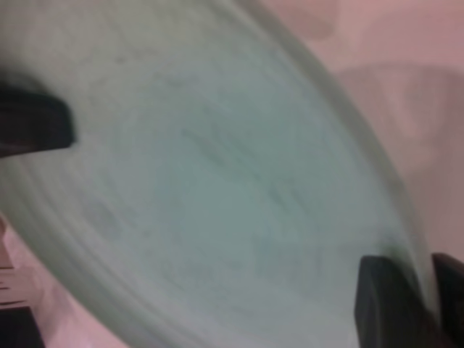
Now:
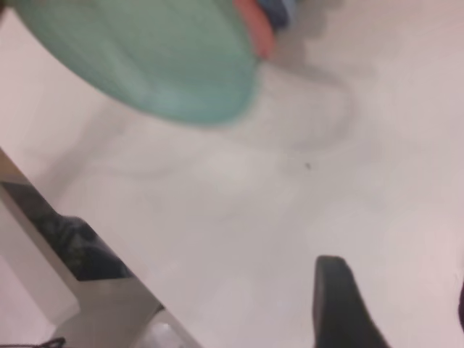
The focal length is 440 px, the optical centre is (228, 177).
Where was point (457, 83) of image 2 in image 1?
out of view
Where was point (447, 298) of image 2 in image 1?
out of view
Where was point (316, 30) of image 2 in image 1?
out of view
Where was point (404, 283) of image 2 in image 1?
out of view
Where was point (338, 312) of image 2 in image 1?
on the gripper
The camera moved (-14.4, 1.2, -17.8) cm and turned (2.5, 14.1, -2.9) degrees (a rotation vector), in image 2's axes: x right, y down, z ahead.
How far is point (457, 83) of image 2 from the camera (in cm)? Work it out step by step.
Match in image 1: out of view, so can't triangulate
Depth: about 41.3 cm
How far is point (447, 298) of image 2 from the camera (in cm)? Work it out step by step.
Match in image 1: out of view, so can't triangulate
Depth: about 39.1 cm
